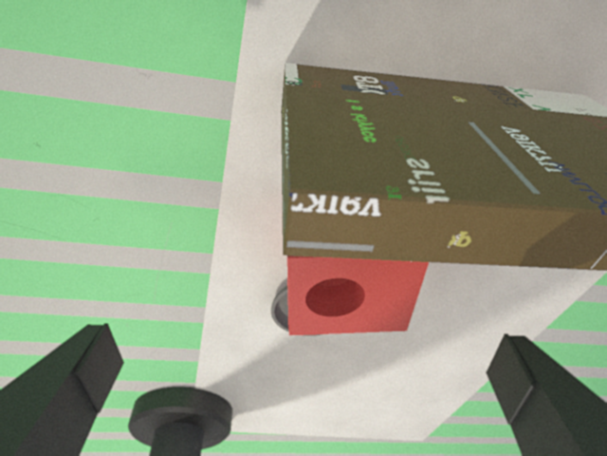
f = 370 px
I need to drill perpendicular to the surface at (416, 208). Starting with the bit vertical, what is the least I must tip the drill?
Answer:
Around 0°
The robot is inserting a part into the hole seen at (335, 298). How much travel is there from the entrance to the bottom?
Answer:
Around 2.0 cm
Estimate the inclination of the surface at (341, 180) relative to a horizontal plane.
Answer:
Around 90°
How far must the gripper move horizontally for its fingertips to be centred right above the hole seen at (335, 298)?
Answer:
Around 5.5 cm
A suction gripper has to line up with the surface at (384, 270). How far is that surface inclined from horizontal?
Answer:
Around 0°
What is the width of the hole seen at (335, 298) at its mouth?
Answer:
Around 2.8 cm
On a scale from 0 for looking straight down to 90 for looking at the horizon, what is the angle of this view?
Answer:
Around 40°
